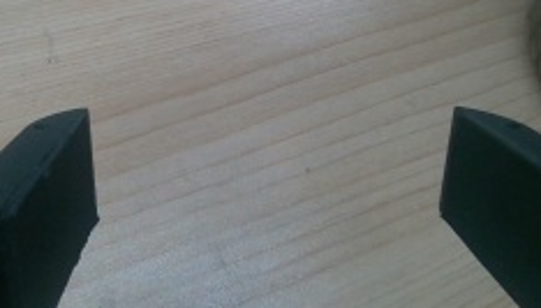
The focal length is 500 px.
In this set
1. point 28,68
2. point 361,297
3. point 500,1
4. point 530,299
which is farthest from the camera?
point 500,1

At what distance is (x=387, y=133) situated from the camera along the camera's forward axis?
180 millimetres

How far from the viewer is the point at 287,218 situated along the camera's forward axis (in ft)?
0.526

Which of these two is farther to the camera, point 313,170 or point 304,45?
point 304,45

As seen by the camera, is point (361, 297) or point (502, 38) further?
point (502, 38)

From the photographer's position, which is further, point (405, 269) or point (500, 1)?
point (500, 1)

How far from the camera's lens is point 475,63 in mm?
201

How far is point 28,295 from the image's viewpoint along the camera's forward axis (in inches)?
2.69

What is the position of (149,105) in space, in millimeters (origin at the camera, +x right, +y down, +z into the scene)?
(-43, -17, 174)

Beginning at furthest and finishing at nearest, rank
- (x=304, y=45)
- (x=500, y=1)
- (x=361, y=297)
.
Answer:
(x=500, y=1) → (x=304, y=45) → (x=361, y=297)

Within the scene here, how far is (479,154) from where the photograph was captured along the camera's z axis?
0.316 ft

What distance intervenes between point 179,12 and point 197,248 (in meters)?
0.099

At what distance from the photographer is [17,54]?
0.179 metres

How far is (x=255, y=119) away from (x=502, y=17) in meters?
0.117

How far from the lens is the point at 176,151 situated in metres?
0.167

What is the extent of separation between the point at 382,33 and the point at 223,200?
9.7 cm

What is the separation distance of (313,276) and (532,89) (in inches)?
4.47

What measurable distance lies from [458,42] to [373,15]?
35 mm

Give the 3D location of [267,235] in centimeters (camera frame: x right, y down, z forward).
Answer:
(-0.2, 2.4, 15.7)

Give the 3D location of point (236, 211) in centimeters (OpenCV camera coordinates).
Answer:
(-1.1, 1.8, 15.9)

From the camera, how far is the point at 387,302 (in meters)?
0.152

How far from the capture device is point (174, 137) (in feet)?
0.556

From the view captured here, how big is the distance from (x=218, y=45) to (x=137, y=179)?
0.064 meters
